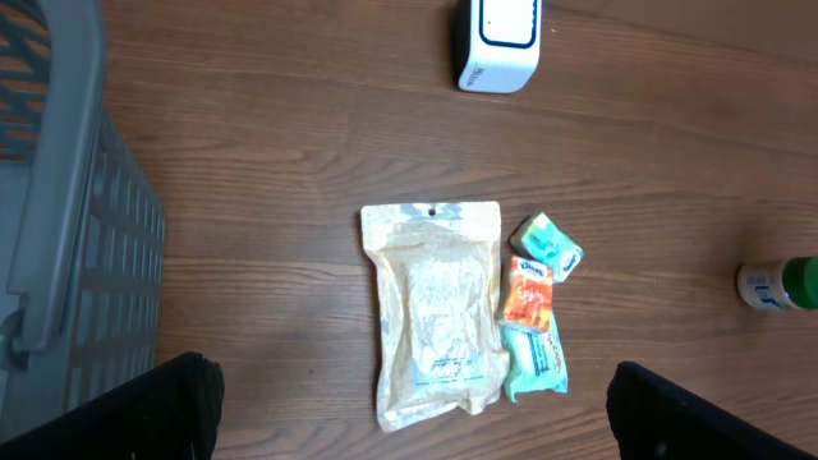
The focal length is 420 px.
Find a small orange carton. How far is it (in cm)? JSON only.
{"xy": [529, 288], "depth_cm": 44.5}
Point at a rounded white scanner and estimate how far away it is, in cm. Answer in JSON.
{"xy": [495, 23], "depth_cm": 46.6}
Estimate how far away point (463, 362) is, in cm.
42.5
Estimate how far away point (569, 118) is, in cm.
55.8
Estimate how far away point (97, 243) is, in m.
0.21
